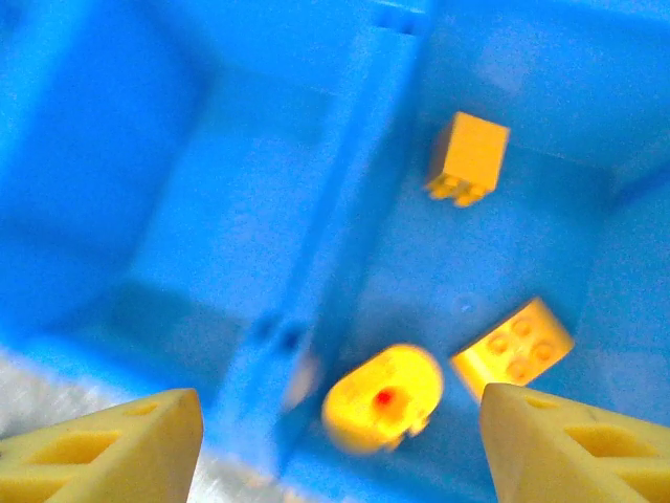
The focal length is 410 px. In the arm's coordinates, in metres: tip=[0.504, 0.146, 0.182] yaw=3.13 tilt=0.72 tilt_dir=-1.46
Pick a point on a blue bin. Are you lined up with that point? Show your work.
Blue bin: at (347, 210)
Where the gripper would land if it went straight down: (365, 383)
Offset right in the image ≈ -0.001 m
Offset up in the image ≈ 0.065 m
Image right, in the arm's axes = (cos(yaw), sin(yaw)) = (cos(3.13), sin(3.13)) = (-1.000, 0.012)
Image up, in the arm's axes = (-sin(yaw), cos(yaw)) = (-0.012, -1.000)
Move = offset right × image right + offset up × image up = -0.001 × (-1.000, 0.012) + 0.065 × (-0.012, -1.000) = (0.000, -0.065) m
Goal = tip + move = (0.504, 0.146) + (0.000, -0.065) = (0.504, 0.081) m
Distance to move = √(0.000² + (-0.065)²) = 0.065 m
Lined up (within 0.02 m)? 0.065 ≥ 0.02, so no
